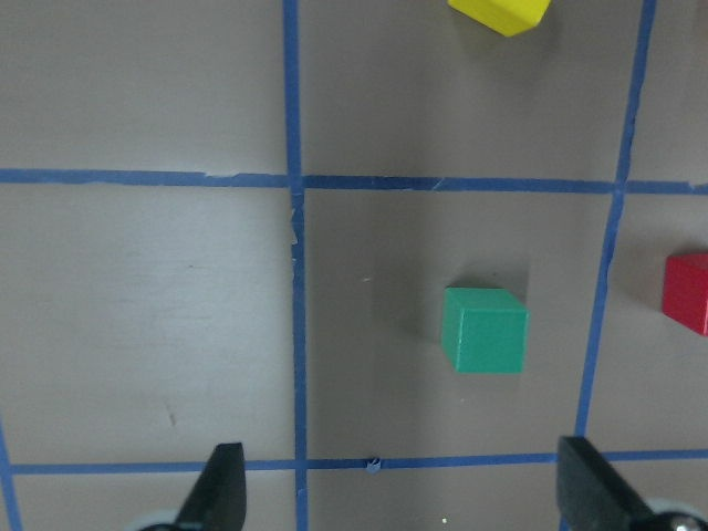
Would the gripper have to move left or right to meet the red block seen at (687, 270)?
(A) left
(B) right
B
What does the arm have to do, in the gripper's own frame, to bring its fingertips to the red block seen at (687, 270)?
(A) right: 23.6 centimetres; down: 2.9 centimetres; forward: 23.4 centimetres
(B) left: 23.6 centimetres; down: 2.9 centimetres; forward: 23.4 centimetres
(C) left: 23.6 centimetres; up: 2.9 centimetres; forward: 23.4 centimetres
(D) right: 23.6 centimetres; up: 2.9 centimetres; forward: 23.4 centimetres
D
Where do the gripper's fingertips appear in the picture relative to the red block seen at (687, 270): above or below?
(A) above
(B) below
B
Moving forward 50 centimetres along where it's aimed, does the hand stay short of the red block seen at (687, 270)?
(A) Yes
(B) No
B
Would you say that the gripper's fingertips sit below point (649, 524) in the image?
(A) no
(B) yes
A
